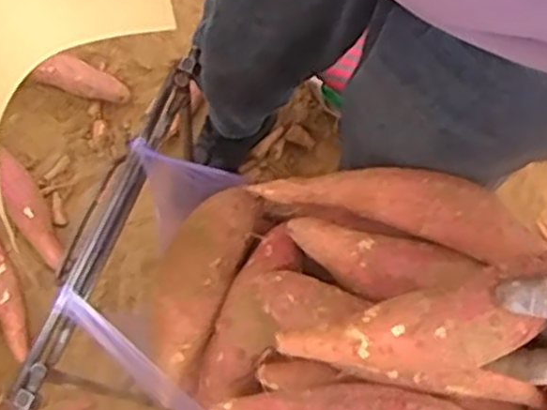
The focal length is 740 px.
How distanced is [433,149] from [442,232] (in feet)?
0.22

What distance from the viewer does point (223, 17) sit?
768 millimetres

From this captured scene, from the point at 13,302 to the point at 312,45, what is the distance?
0.70 meters

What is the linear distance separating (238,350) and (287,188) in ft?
0.46

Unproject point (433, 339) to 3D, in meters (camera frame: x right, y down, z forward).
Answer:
(0.097, 0.081, 0.458)

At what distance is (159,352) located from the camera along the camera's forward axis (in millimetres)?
620

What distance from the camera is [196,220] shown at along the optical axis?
64.1 cm

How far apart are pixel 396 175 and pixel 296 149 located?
746 mm

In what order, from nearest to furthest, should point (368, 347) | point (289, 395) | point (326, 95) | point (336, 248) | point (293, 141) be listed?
point (368, 347) < point (289, 395) < point (336, 248) < point (326, 95) < point (293, 141)

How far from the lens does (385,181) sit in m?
0.61

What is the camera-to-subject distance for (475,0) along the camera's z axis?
0.35m

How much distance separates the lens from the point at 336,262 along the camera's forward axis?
0.59m

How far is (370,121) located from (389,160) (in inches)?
1.72

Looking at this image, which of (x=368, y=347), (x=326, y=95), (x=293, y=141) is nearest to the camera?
(x=368, y=347)

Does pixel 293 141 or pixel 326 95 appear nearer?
pixel 326 95

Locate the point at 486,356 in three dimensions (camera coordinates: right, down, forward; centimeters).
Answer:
(13.1, 9.3, 46.5)

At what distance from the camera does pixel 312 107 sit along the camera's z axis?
1362 mm

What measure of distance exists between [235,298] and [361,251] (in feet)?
0.37

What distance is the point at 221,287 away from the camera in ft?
2.09

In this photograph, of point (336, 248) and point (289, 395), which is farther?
point (336, 248)

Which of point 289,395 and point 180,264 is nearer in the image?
point 289,395

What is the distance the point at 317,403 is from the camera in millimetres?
531

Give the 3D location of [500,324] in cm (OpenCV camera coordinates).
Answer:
(13.7, 7.2, 45.8)
